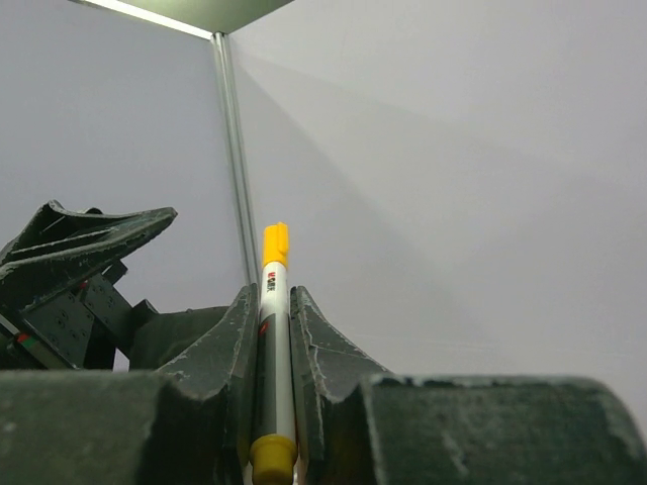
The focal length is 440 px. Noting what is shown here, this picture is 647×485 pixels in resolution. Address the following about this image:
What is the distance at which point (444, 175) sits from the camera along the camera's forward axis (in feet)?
2.521

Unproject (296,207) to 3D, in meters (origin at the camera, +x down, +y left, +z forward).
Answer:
(-0.075, 0.060, 0.948)

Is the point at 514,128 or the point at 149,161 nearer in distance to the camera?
the point at 514,128

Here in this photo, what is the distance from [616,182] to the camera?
2.105ft

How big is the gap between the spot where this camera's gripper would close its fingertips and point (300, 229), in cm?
80.2

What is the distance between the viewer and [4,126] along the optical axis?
2.034ft

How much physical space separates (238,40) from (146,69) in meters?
0.242

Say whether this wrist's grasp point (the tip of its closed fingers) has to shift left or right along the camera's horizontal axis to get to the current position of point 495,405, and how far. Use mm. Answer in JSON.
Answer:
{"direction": "right", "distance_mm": 30}

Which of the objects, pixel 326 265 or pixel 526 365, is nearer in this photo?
pixel 526 365

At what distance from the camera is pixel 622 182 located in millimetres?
638

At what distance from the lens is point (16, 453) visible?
0.094 ft

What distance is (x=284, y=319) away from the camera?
0.431ft

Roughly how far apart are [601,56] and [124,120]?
0.767 meters

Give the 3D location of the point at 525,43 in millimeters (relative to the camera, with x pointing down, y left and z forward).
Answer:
(-294, -296, 675)

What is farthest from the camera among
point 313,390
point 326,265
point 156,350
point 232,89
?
point 232,89

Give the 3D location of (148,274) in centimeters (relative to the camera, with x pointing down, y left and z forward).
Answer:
(6.1, 33.6, 80.6)

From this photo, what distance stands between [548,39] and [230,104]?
633 mm

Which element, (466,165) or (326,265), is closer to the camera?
(466,165)

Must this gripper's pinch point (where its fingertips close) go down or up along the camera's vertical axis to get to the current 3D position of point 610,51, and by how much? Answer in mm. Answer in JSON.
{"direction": "up", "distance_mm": 274}

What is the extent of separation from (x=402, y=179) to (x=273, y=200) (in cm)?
31.0

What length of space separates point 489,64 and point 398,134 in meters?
0.177

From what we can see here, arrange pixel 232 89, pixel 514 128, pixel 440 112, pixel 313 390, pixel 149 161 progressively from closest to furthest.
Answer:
pixel 313 390 < pixel 514 128 < pixel 440 112 < pixel 149 161 < pixel 232 89

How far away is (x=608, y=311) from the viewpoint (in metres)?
0.668

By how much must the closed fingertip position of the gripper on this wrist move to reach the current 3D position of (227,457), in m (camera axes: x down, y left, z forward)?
(0.015, -0.003, -0.085)

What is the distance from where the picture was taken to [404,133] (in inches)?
31.28

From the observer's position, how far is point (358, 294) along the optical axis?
2.927ft

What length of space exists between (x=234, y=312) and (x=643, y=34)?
0.714 meters
